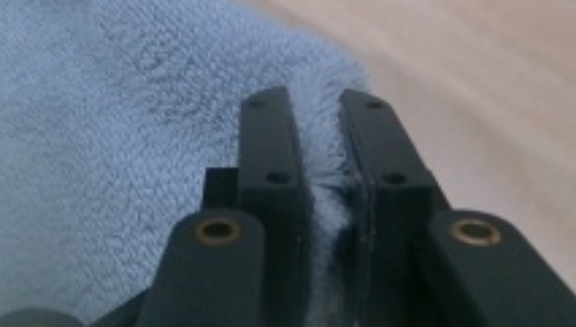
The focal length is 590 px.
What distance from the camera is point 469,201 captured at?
141mm

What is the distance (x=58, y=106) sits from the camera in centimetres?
15.9

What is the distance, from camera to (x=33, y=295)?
0.405ft

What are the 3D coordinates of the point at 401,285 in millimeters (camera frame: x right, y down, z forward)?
(15, 16, 82)

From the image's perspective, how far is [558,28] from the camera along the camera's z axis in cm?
15.6

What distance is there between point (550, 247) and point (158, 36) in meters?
0.107

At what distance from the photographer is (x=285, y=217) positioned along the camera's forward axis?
0.081 meters

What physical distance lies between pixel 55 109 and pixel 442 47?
108mm

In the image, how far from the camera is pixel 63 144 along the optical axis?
152mm

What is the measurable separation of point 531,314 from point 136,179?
0.315ft

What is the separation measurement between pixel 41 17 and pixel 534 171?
14.7 centimetres

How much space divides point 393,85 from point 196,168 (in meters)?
0.060

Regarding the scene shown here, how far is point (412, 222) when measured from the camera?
0.266 feet

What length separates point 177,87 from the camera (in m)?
0.142

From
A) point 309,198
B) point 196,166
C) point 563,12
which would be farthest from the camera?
point 563,12

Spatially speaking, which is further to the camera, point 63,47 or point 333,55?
point 63,47

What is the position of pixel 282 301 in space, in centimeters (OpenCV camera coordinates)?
(-0.1, 1.9, 8.3)

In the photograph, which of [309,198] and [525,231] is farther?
[525,231]

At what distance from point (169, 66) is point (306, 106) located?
0.044 meters

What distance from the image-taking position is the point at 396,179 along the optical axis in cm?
8.3

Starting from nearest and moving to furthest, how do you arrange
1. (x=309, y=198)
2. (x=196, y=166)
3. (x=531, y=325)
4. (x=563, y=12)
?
(x=531, y=325) < (x=309, y=198) < (x=196, y=166) < (x=563, y=12)

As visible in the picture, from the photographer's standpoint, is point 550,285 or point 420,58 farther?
point 420,58

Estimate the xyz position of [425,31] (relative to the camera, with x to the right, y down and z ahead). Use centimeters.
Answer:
(3.8, -3.7, 16.3)
